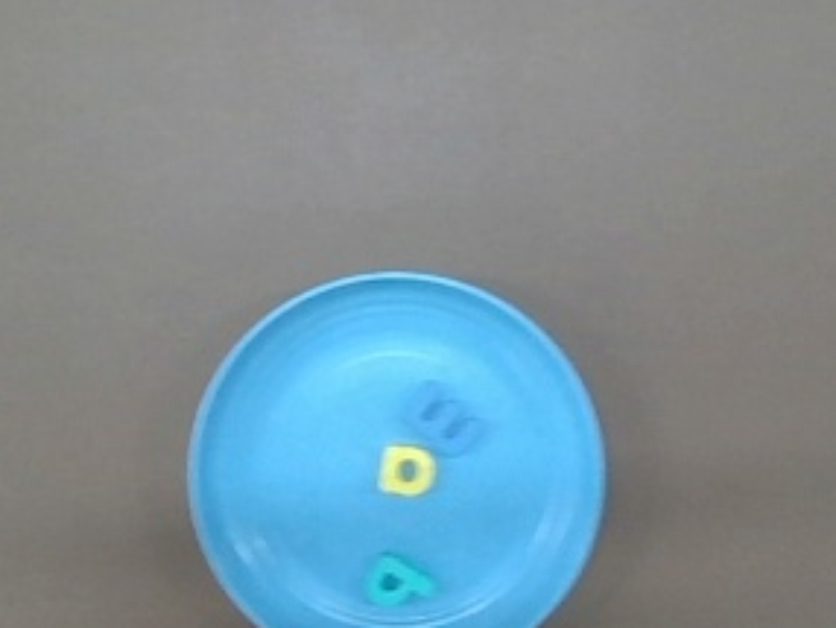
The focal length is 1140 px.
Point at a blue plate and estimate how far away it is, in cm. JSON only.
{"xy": [399, 445], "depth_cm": 56.0}
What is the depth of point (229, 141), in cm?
55.3
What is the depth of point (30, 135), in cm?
55.3
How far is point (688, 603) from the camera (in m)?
0.572
